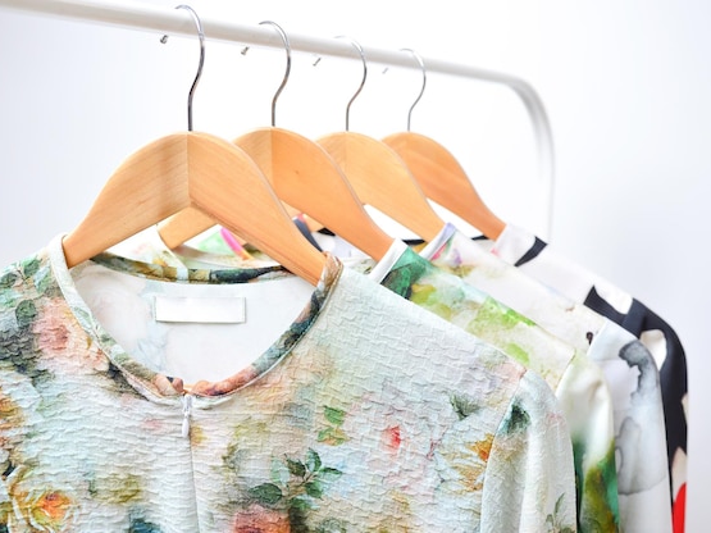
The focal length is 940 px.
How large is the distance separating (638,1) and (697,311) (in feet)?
1.41

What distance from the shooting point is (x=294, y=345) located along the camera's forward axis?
0.59m

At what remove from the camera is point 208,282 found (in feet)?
2.17

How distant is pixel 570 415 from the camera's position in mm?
658

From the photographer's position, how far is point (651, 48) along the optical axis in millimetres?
1275

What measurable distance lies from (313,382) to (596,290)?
0.36 meters

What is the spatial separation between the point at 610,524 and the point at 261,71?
120 centimetres

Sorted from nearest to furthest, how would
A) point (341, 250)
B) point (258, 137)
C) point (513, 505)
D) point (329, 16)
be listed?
point (513, 505) < point (258, 137) < point (341, 250) < point (329, 16)

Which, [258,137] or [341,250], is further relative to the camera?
[341,250]

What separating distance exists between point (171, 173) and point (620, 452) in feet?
1.34

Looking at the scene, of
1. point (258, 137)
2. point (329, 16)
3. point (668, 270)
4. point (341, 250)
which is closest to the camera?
point (258, 137)

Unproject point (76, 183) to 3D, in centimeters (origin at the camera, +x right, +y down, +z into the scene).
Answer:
(-52, -15, 173)

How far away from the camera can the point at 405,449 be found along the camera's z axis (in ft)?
1.96

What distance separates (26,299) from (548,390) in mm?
331

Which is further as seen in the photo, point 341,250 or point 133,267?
point 341,250

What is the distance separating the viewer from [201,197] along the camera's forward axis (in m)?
0.61

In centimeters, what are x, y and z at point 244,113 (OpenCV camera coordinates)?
(-20, -28, 169)

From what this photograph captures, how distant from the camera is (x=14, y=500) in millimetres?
593

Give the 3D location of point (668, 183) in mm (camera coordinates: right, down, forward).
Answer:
(427, -113, 1287)

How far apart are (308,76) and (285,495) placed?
3.72ft

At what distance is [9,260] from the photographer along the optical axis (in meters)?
1.67

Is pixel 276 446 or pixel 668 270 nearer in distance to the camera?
pixel 276 446

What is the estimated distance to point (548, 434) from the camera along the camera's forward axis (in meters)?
0.57
